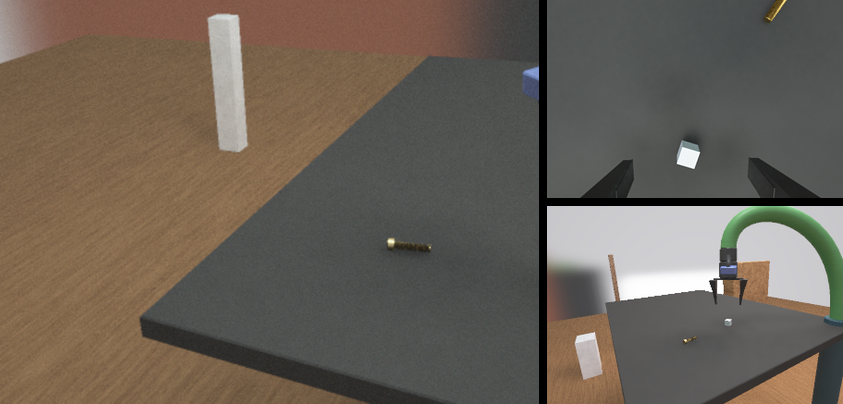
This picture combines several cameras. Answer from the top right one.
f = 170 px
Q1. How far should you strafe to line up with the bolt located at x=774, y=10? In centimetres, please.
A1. Close to 9.8 cm to the right.

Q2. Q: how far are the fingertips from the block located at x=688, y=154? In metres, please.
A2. Approximately 0.080 m.

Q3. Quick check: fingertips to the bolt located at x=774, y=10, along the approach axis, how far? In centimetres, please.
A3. 8.7 cm or so.

